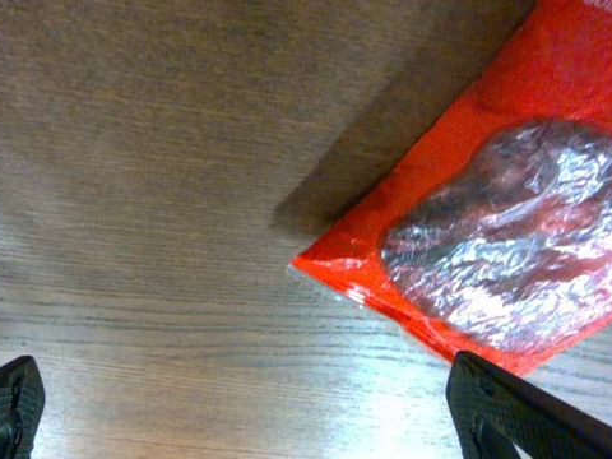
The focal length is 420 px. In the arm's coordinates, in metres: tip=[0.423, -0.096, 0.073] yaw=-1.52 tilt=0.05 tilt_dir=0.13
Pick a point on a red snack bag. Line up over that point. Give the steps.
Red snack bag: pixel (492, 247)
Spot straight below the gripper: (247, 234)
Gap right in the image ≈ 0.085 m
Gap up in the image ≈ 0.008 m, ignoring height (the point only appears below the landing spot because of the viewpoint)
Image right, in the arm's axes = (cos(yaw), sin(yaw)) = (cos(-1.52), sin(-1.52)) = (0.051, -0.999)
Image up, in the arm's axes = (-sin(yaw), cos(yaw)) = (0.999, 0.051)
Move = gap right * image right + gap up * image up = 0.085 * (0.051, -0.999) + 0.008 * (0.999, 0.051) = (0.012, -0.085) m
New position = tip + move = (0.423, -0.096) + (0.012, -0.085) = (0.435, -0.181) m
Length of the move = sqrt(0.012^2 + (-0.085)^2) = 0.086 m
Lined up already (within 0.02 m)? 0.086 >= 0.02, so no
